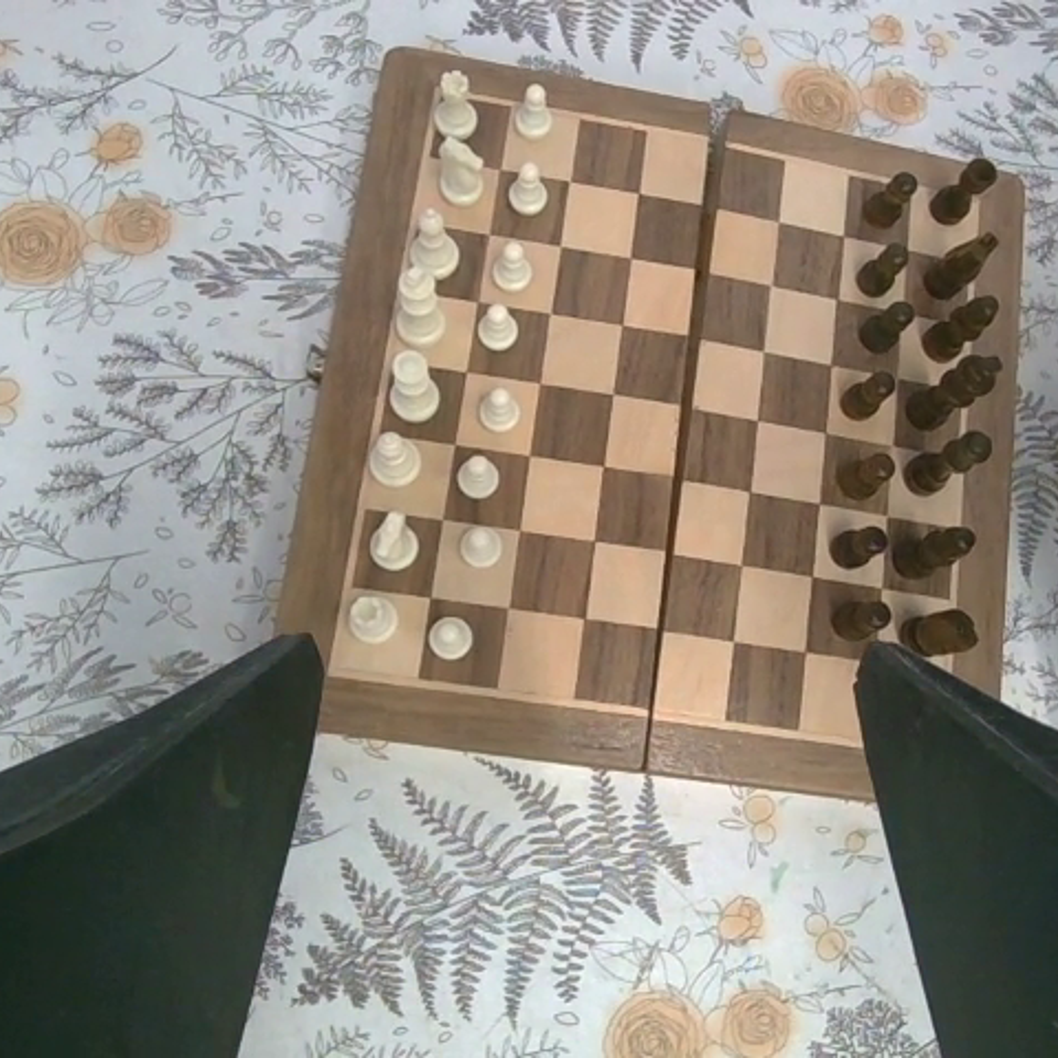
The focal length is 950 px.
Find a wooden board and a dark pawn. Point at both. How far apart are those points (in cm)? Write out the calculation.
Wooden board: pixel (754, 682), depth: about 37.1 cm
Dark pawn: pixel (935, 463), depth: about 37.8 cm
Offset in the image plane: about 11.3 cm
Depth offset = 37.8 - 37.1 = 0.7 cm
Distance = sqrt(offset in the image plane^2 + depth offset^2) = sqrt(11.3^2 + 0.7^2) = 11.3 cm
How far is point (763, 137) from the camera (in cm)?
41.9
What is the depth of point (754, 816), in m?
0.387
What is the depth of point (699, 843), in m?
0.382
